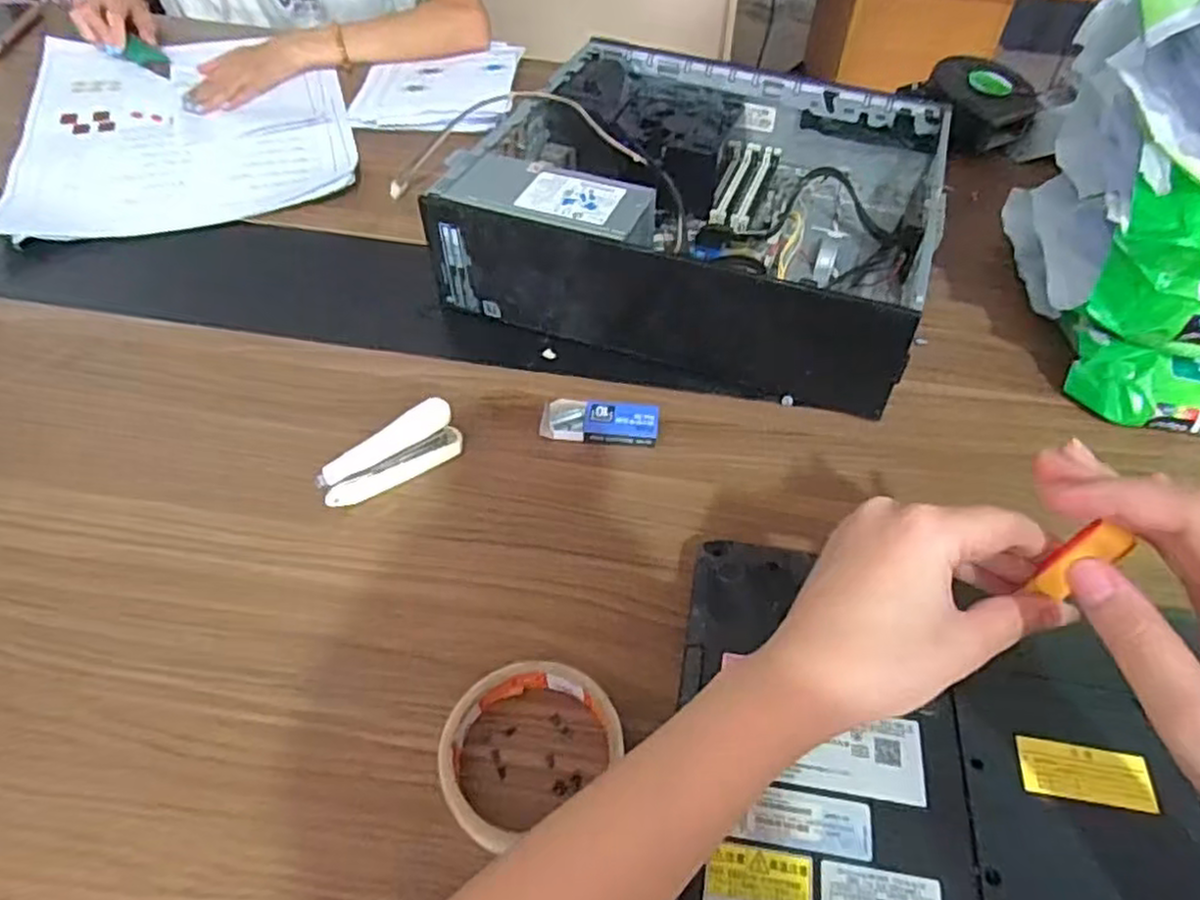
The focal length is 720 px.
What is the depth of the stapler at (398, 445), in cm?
45.9
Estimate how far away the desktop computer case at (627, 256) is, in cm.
63.7
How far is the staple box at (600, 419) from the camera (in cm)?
50.7
